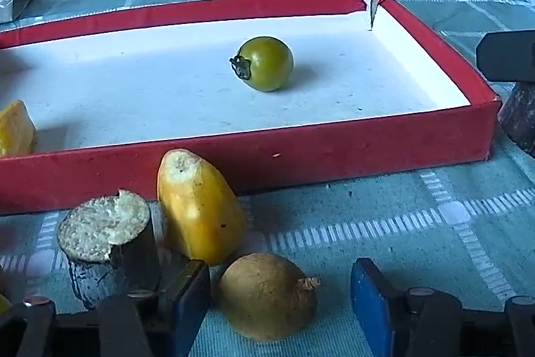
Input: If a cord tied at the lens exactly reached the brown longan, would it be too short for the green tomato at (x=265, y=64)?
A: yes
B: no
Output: A
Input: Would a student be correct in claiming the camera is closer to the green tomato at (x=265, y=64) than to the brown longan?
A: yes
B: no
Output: B
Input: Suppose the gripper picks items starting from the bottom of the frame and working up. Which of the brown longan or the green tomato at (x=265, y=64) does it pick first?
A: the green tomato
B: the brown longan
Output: B
